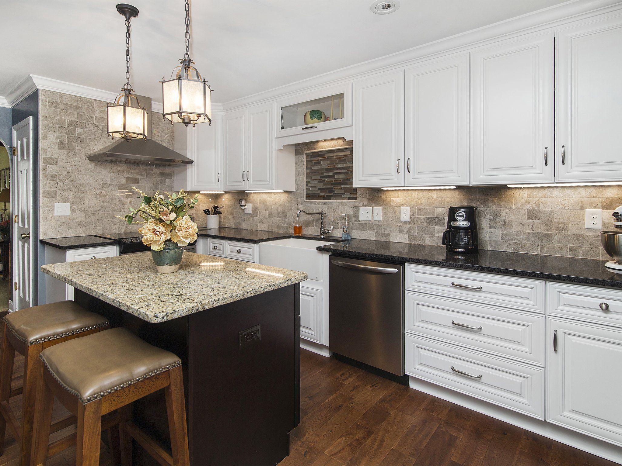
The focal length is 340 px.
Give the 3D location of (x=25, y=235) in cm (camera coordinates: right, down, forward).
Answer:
(-292, 3, 340)

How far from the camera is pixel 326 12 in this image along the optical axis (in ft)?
6.84

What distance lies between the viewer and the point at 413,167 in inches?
102

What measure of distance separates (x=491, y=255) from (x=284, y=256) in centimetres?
161

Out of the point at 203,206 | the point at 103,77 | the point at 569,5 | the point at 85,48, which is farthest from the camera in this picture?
the point at 203,206

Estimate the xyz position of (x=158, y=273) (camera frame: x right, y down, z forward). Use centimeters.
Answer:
(-77, 20, 170)

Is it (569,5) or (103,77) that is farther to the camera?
(103,77)

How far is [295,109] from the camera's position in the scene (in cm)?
338

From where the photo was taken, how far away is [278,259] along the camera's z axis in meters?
3.07

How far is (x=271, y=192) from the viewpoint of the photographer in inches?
157

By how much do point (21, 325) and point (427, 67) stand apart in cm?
287

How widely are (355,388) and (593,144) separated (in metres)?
2.07

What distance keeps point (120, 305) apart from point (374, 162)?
214 cm

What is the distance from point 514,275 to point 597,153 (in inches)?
32.7

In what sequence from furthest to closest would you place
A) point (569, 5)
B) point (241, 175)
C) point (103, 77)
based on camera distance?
point (241, 175), point (103, 77), point (569, 5)

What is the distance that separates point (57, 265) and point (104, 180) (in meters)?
2.06

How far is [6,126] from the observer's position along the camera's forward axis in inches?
147

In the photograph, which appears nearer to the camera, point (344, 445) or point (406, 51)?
point (344, 445)

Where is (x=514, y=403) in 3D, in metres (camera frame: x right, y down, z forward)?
(1.14, 0.96, 1.96)

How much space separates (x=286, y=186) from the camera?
12.1 feet

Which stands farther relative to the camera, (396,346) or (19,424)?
(396,346)

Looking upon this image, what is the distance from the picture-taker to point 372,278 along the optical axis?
2413 mm

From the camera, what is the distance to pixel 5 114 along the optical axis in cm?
374
